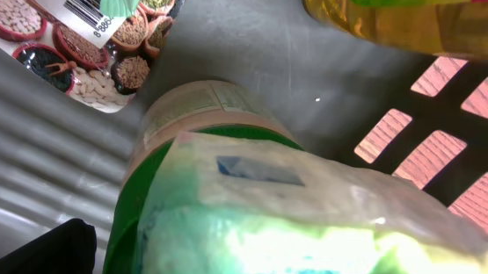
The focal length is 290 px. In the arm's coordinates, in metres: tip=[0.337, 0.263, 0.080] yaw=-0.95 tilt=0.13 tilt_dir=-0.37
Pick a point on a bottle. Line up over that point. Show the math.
Bottle: at (418, 13)
Spot straight below the gripper: (193, 156)
Gap right in the image ≈ 0.053 m
Gap up in the image ≈ 0.069 m
Image right, in the arm's axes = (cos(yaw), sin(yaw)) = (cos(-0.95), sin(-0.95)) = (0.582, -0.813)
Image up, in the arm's axes = (-sin(yaw), cos(yaw)) = (0.813, 0.582)
Move = gap right × image right + gap up × image up = 0.053 × (0.582, -0.813) + 0.069 × (0.813, 0.582) = (0.087, -0.003) m
New position = tip + move = (0.337, 0.263) + (0.087, -0.003) = (0.424, 0.260) m
Distance to move = √(0.087² + (-0.003)²) = 0.087 m
Already lined up (within 0.02 m)? 0.087 ≥ 0.02, so no
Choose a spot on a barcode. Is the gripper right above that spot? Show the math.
Barcode: at (82, 2)
Spot straight below the gripper: (193, 156)
Gap right in the image ≈ -0.037 m
Gap up in the image ≈ 0.072 m
Image right, in the arm's axes = (cos(yaw), sin(yaw)) = (cos(-0.95), sin(-0.95)) = (0.582, -0.813)
Image up, in the arm's axes = (-sin(yaw), cos(yaw)) = (0.813, 0.582)
Move = gap right × image right + gap up × image up = -0.037 × (0.582, -0.813) + 0.072 × (0.813, 0.582) = (0.037, 0.072) m
New position = tip + move = (0.337, 0.263) + (0.037, 0.072) = (0.374, 0.335) m
Distance to move = √(0.037² + 0.072²) = 0.081 m
Lined up (within 0.02 m)? 0.081 ≥ 0.02, so no
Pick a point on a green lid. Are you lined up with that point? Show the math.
Green lid: at (117, 266)
Spot straight below the gripper: (193, 156)
Gap right in the image ≈ -0.022 m
Gap up in the image ≈ 0.017 m, ignoring height (the point only appears below the landing spot because of the viewpoint)
Image right, in the arm's axes = (cos(yaw), sin(yaw)) = (cos(-0.95), sin(-0.95)) = (0.582, -0.813)
Image up, in the arm's axes = (-sin(yaw), cos(yaw)) = (0.813, 0.582)
Move = gap right × image right + gap up × image up = -0.022 × (0.582, -0.813) + 0.017 × (0.813, 0.582) = (0.001, 0.028) m
New position = tip + move = (0.337, 0.263) + (0.001, 0.028) = (0.338, 0.291) m
Distance to move = √(0.001² + 0.028²) = 0.028 m
Lined up (within 0.02 m)? 0.028 ≥ 0.02, so no
